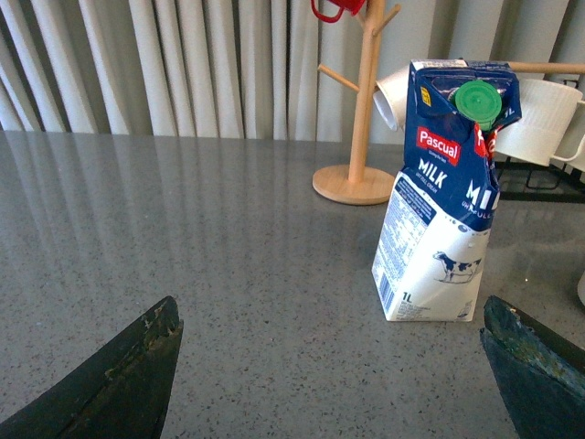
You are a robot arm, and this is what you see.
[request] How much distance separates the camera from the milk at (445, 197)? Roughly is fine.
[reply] 25 cm.
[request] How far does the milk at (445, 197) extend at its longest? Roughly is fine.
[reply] 19 cm.
